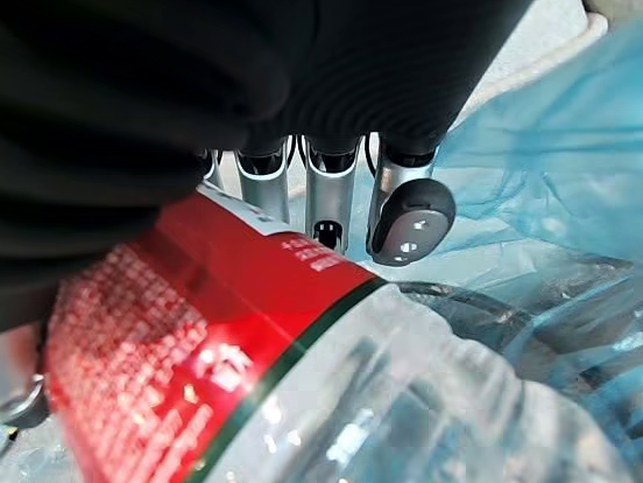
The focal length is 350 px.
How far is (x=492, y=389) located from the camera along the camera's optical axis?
0.070 meters

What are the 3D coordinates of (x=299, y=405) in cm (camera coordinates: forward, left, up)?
(6.0, 0.4, -2.8)

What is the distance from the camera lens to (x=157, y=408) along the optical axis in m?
0.062

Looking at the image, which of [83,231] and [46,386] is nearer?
[83,231]

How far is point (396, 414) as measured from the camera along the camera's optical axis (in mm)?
63

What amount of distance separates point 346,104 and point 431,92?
17 millimetres

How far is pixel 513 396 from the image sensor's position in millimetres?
71

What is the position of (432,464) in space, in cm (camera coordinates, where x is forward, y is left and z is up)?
(6.0, -1.9, -3.8)

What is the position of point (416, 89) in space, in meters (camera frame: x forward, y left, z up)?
(0.071, -0.018, 0.029)

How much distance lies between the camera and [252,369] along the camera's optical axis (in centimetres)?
6.1

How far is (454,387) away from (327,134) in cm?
6.0

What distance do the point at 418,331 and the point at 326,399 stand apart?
0.077 ft

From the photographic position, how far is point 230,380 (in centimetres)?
6.1

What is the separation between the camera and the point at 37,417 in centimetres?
8.2

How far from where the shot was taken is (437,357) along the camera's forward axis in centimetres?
7.0

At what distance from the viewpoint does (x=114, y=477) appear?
0.203ft

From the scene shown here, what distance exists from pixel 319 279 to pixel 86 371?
50 mm

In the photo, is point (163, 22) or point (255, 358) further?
point (255, 358)

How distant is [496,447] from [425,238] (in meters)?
0.064
